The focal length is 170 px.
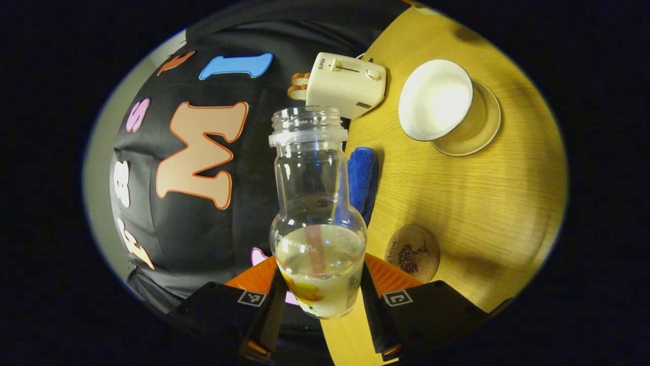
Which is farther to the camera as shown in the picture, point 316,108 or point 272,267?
point 272,267

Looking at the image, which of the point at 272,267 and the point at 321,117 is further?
the point at 272,267

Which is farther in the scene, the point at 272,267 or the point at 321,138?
the point at 272,267

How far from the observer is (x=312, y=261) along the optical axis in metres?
0.080

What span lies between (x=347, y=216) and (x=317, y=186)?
0.025 metres

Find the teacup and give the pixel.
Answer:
[435, 99]

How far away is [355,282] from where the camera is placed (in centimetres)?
9.3

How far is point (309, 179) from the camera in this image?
0.250ft

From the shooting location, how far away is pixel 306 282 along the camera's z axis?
8.2 centimetres

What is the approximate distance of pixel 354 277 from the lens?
0.090 meters

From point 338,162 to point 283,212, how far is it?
42 mm

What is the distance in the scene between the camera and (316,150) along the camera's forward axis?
0.073 meters

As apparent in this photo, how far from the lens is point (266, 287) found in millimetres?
76

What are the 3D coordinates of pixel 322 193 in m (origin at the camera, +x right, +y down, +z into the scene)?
(-0.001, 0.004, 0.079)

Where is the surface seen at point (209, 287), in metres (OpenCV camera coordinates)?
(-0.070, 0.070, 0.061)

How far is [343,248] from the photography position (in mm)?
82

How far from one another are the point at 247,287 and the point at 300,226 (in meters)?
0.060

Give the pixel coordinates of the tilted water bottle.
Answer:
(315, 213)
